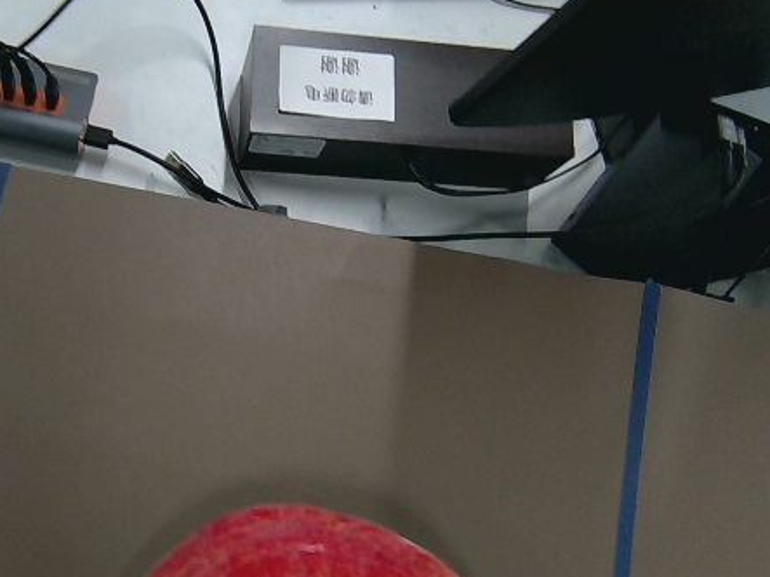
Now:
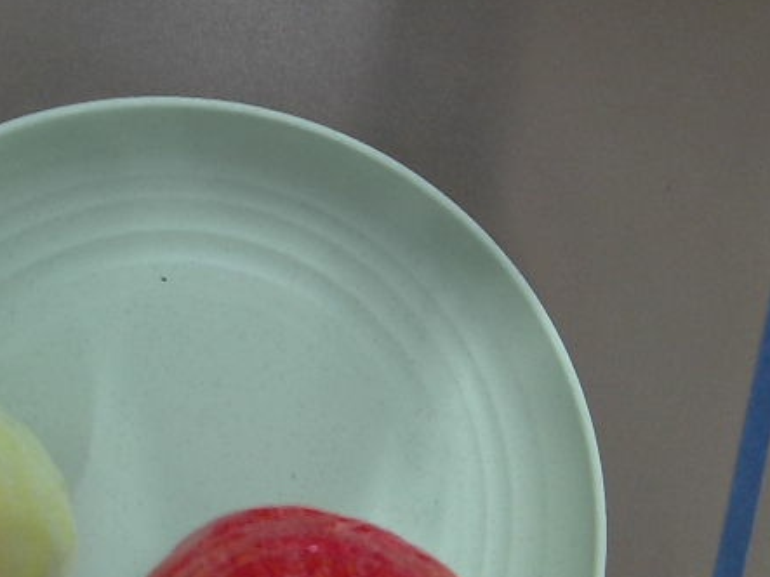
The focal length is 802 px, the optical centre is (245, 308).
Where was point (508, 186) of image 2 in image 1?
[466, 532]
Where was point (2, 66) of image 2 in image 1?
[206, 492]
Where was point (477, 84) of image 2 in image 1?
[444, 479]
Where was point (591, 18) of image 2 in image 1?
[500, 439]
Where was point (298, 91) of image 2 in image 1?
[353, 491]
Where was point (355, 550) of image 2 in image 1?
on the gripper
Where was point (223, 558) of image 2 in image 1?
on the gripper
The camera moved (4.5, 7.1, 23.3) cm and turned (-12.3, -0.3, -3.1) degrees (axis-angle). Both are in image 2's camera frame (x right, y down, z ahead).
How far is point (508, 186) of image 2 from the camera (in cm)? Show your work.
In image 1: (466, 532)
Lens distortion: small
Without the rotation = (466, 532) rotated by (12.3, 0.3, 3.1) degrees = (455, 366)
Shift in y = 366 - 186 = 180 px
Pixels from centre = 366 - 308 = 58 px
Depth = (focal length * move down - pixels from centre * move ahead) / shift = (802 * 7.1 - 58 * 23.3) / 180 = (5694.2 - 1351.4) / 180 = 4342.8 / 180 = 24.1 cm
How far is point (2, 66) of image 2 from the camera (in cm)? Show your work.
In image 1: (206, 492)
Lens distortion: small
Without the rotation = (206, 492) rotated by (12.3, 0.3, 3.1) degrees = (206, 315)
Shift in y = 315 - 66 = 249 px
Pixels from centre = 315 - 308 = 7 px
Depth = (focal length * move down - pixels from centre * move ahead) / shift = (802 * 7.1 - 7 * 23.3) / 249 = (5694.2 - 163.1) / 249 = 5531.1 / 249 = 22.2 cm
